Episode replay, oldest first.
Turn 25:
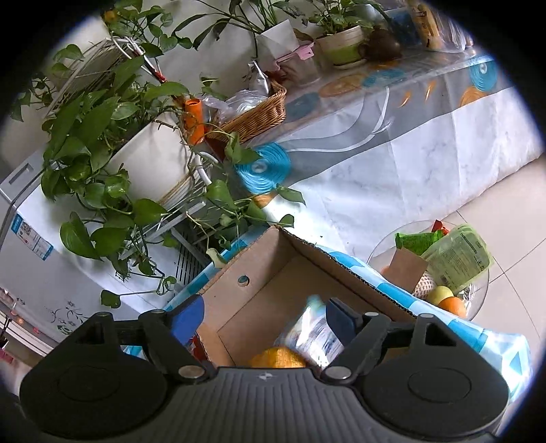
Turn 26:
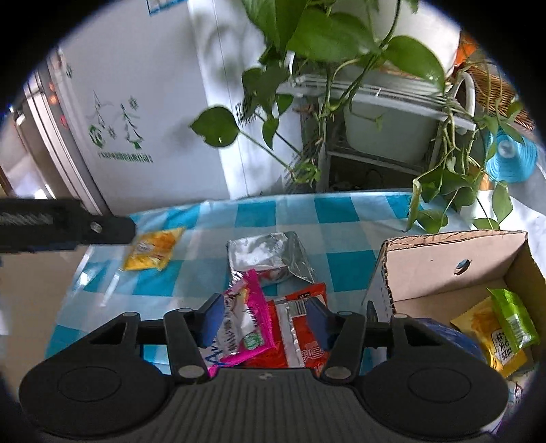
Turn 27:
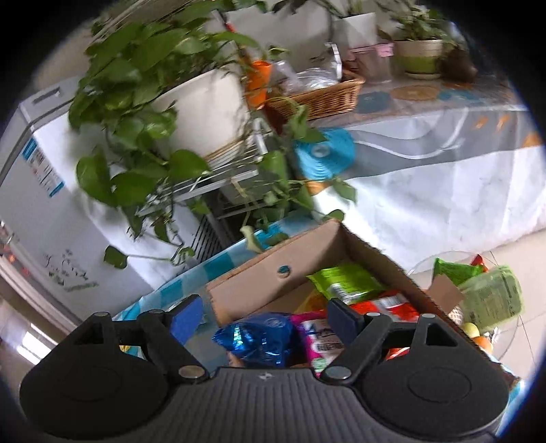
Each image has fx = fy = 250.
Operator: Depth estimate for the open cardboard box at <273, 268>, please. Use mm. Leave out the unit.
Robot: 317
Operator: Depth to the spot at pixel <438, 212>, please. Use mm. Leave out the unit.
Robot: 449
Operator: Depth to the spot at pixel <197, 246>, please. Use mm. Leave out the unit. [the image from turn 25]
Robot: 768
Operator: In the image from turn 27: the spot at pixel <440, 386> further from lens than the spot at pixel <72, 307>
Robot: No.
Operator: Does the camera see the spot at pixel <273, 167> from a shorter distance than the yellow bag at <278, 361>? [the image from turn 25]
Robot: No.
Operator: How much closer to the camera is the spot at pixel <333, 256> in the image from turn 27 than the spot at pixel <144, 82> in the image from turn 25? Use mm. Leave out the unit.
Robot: 75
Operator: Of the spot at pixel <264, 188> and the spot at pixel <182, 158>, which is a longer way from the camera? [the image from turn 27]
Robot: spot at pixel <264, 188>
